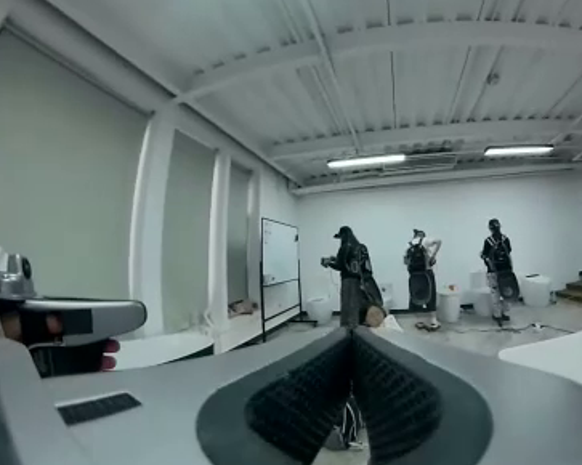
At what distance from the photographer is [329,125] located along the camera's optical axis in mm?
3076

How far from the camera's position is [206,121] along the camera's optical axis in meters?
2.85

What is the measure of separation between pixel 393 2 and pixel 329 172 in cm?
355.9

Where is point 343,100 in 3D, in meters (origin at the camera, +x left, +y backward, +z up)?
(-0.513, -2.296, 1.406)

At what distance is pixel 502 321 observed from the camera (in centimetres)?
261.0

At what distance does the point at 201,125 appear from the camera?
2.78 m

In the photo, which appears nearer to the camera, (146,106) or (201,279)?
(146,106)

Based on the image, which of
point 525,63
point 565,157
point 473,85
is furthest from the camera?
point 565,157

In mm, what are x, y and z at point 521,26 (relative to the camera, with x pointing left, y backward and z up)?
(-1723, -931, 1640)

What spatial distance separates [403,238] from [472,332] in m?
2.10

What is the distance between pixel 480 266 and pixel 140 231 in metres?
5.03

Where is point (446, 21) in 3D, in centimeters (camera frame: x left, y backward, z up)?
(-111.7, -120.2, 165.1)

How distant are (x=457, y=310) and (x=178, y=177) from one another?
4261 millimetres

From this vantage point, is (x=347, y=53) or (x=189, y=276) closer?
(x=347, y=53)

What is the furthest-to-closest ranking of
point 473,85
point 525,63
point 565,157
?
point 565,157 → point 473,85 → point 525,63

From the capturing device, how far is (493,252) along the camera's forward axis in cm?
269.1

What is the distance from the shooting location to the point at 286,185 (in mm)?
4720

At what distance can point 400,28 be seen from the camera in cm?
135.9

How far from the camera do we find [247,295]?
150.21 inches

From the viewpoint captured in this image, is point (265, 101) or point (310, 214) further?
point (310, 214)

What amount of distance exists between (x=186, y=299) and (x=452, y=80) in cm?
375.0

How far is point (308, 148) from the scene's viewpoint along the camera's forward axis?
3491mm

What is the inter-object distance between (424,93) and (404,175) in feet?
6.27
